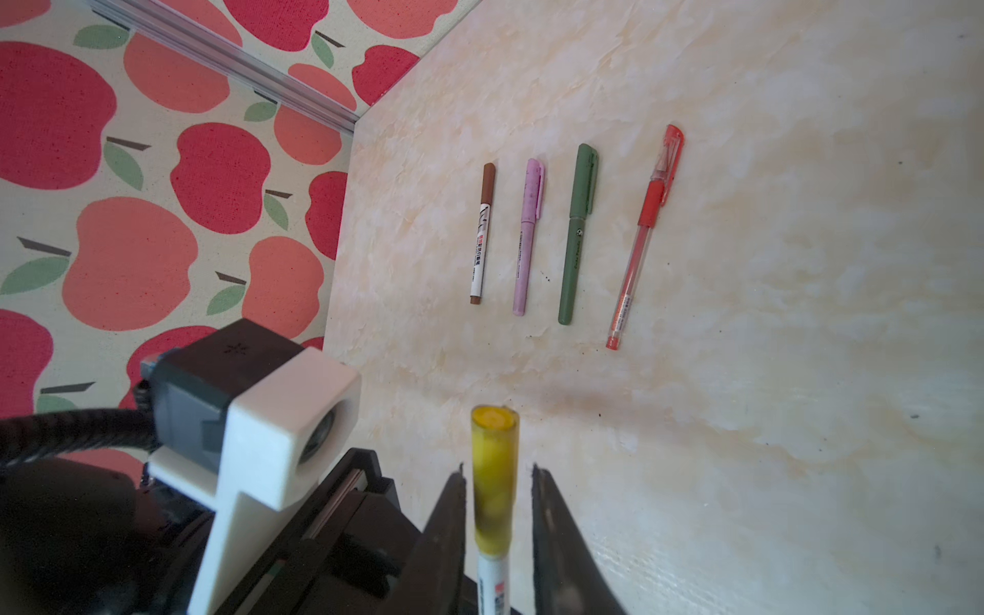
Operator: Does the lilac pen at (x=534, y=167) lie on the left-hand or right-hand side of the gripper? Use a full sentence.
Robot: For alignment with the lilac pen at (x=534, y=167), the direction of travel is right.
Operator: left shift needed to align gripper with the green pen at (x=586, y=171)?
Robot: no
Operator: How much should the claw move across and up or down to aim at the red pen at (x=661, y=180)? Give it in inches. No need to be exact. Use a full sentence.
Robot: The horizontal and vertical correction to target the red pen at (x=661, y=180) is 5 inches right and 2 inches up.
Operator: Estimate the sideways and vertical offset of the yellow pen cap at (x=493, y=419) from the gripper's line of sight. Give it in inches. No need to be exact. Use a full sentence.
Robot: The gripper is lined up with the yellow pen cap once it moves 0 inches right and 1 inch up.
